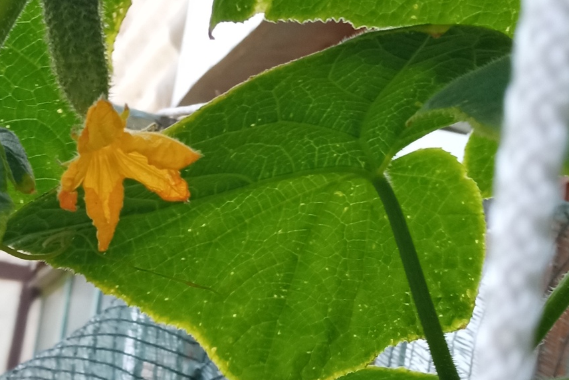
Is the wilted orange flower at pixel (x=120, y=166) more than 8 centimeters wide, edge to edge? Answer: no
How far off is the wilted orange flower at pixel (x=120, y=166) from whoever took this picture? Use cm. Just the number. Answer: 55.1
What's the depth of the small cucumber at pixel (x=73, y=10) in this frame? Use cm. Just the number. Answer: 52.8
